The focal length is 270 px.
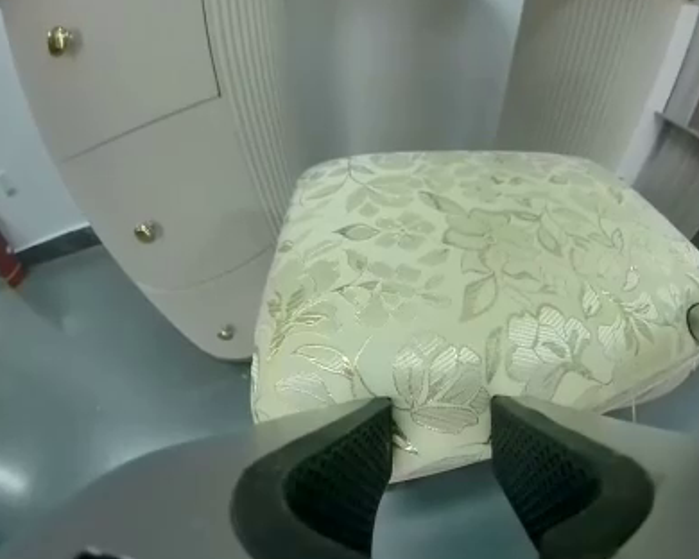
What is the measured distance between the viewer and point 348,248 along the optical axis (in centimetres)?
15.1

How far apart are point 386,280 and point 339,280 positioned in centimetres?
2.4

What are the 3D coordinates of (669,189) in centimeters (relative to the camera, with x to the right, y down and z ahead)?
(126.9, -38.6, 56.3)

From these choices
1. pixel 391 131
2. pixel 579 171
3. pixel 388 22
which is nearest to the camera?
pixel 579 171

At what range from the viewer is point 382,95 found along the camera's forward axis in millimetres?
620

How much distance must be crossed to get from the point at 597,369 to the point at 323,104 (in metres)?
0.747

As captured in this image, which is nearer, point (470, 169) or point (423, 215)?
point (423, 215)

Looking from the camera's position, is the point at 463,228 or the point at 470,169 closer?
the point at 463,228

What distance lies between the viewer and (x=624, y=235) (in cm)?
11.8

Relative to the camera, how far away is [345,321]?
5.19 inches

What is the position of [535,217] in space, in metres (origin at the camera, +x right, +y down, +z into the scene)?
(0.114, -0.040, 0.139)

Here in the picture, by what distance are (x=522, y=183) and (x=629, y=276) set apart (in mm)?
102

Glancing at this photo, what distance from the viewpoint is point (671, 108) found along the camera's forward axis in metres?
0.451

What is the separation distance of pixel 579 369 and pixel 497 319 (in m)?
0.051

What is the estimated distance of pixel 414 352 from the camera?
117 millimetres

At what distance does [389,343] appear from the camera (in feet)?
0.400

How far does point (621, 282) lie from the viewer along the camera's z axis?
0.103 metres

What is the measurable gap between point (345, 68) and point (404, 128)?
0.707 feet

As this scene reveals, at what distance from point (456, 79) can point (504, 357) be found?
707 mm

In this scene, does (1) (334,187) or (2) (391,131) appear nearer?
(1) (334,187)

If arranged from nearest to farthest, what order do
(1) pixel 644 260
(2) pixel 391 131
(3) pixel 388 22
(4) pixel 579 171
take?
(1) pixel 644 260
(4) pixel 579 171
(3) pixel 388 22
(2) pixel 391 131

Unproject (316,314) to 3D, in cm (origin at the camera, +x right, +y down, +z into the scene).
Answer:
(-1.6, 1.7, 13.8)

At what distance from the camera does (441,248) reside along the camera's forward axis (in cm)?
13.8
